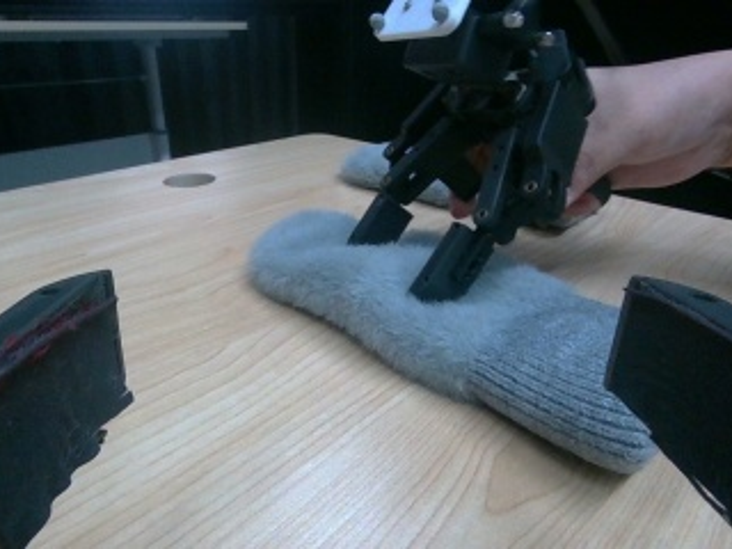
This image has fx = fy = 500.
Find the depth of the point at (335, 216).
30.9 centimetres
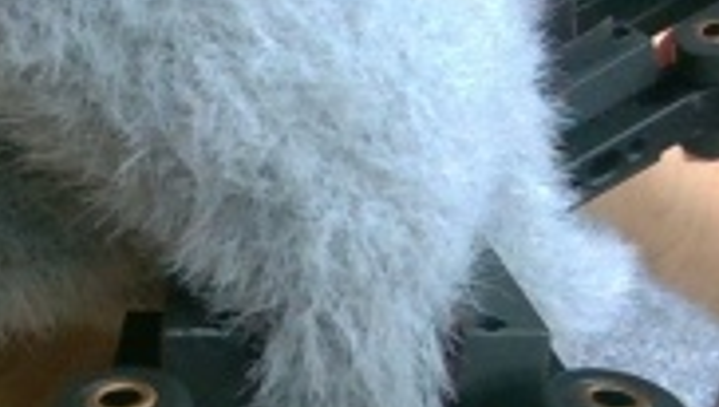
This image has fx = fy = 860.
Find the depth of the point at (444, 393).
8.2 centimetres
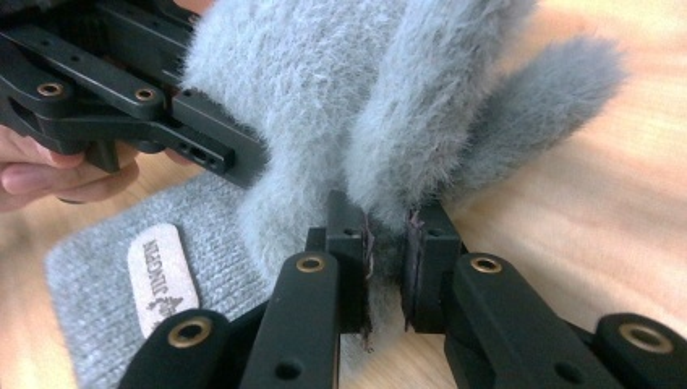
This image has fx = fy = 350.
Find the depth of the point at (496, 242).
13.9 centimetres
